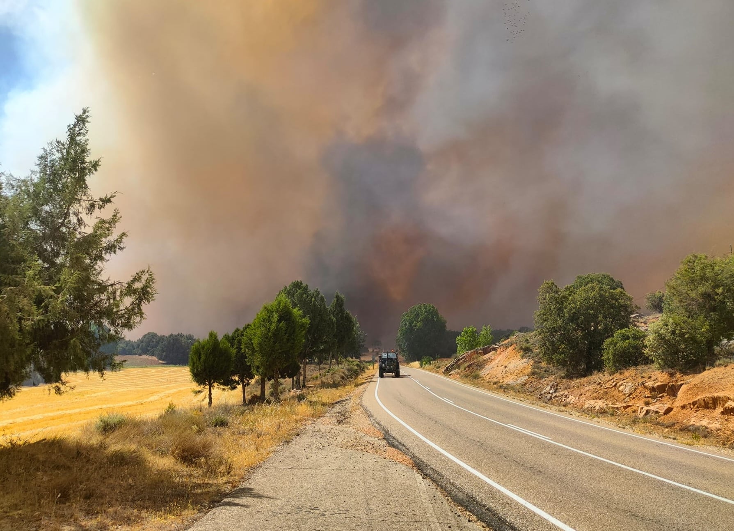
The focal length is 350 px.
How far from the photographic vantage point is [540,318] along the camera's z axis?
2778cm

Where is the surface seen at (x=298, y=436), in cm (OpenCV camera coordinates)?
(-251, 626, 1278)

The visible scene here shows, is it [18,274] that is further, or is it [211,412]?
[211,412]

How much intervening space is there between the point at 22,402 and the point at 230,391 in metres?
45.1

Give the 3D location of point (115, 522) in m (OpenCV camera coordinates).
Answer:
(-4.39, 4.48, 6.09)

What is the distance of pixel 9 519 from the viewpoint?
5.80 metres

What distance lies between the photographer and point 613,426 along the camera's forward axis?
47.4 feet

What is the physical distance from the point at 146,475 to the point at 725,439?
17591mm

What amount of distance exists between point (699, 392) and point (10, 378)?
2396cm

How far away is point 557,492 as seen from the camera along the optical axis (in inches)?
263

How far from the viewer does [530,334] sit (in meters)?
42.2

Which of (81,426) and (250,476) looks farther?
(81,426)

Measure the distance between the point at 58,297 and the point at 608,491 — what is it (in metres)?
13.0

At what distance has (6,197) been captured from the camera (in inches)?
388

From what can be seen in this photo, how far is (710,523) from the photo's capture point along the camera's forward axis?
5.41m

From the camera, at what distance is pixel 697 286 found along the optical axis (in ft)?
63.1

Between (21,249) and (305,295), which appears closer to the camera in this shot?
(21,249)

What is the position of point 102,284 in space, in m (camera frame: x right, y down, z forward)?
(-7.90, 0.58, 10.41)

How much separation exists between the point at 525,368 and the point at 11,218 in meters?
35.6

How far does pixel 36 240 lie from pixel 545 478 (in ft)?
48.5

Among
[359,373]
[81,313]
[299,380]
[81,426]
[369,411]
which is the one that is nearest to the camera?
[81,313]

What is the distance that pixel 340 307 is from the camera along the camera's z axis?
65.0 meters

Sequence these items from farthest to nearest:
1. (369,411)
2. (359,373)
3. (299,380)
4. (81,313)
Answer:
(359,373) → (299,380) → (369,411) → (81,313)
